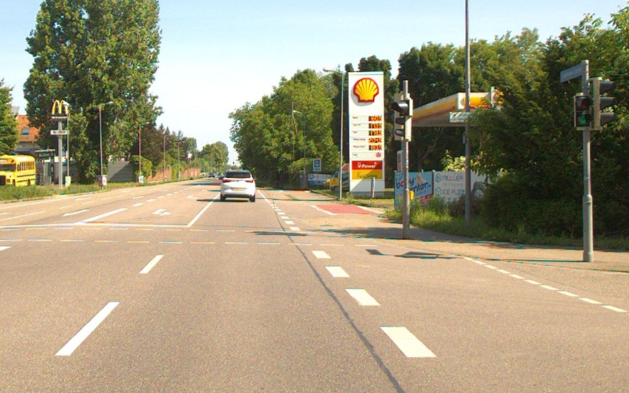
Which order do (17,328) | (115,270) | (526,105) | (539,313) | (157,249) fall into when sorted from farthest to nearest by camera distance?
(526,105), (157,249), (115,270), (539,313), (17,328)

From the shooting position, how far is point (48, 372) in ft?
21.5

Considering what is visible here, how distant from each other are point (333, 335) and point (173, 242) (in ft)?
35.4

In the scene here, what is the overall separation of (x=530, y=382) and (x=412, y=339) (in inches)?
74.4

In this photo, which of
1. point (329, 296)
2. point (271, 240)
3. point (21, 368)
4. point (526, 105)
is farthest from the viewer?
point (526, 105)

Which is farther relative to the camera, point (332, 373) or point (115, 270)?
point (115, 270)

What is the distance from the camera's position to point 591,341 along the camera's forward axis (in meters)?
8.15

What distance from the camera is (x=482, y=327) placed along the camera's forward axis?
891 cm

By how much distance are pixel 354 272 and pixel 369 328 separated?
16.7ft

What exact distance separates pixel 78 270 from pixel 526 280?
6.67 meters

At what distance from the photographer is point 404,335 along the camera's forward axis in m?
8.39

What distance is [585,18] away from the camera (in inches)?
831

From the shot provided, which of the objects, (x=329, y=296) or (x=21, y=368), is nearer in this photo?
(x=21, y=368)

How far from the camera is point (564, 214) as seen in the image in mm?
21664

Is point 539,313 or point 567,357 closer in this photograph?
point 567,357

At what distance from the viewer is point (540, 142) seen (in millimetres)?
21387

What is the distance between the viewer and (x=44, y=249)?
55.0ft

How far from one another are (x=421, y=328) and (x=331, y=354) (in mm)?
1616

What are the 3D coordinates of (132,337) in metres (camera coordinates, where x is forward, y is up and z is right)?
(8.05, -1.24, -1.68)

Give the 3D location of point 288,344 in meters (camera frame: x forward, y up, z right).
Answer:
(7.93, -1.26, -0.24)

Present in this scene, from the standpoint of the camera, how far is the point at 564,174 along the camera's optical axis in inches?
845

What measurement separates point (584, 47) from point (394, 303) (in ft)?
42.5

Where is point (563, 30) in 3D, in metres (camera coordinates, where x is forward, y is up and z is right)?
(22.34, 3.97, 6.18)
